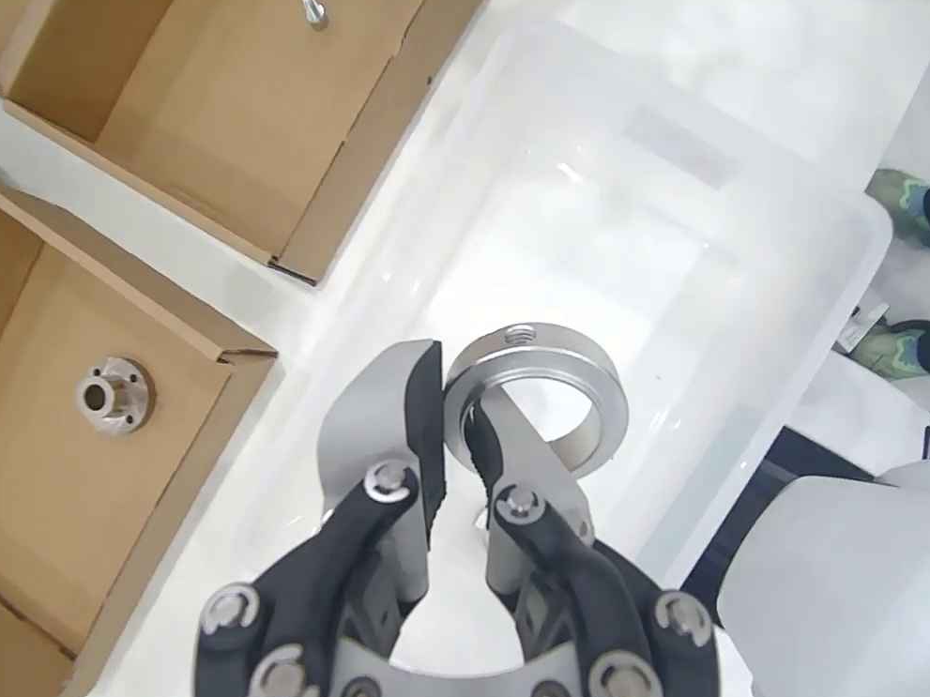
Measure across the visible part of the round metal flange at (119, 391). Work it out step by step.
Actual size ≈ 4.8 cm
Opposite edges: (90, 421), (142, 370)
Apparent size = √((142 - 90)² + (421 - 370)²) = 73 px
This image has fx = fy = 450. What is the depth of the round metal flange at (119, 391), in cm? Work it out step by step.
Distance from the camera = focal length · actual size / apparent size = 450 · 4.8 / 73 = 29.6 cm
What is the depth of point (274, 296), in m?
0.31
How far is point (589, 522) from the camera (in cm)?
8.7
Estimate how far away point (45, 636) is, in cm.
33.2
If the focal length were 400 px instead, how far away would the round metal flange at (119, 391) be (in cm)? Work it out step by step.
Distance from the camera = focal length · actual size / apparent size = 400 · 4.8 / 73 = 26.3 cm
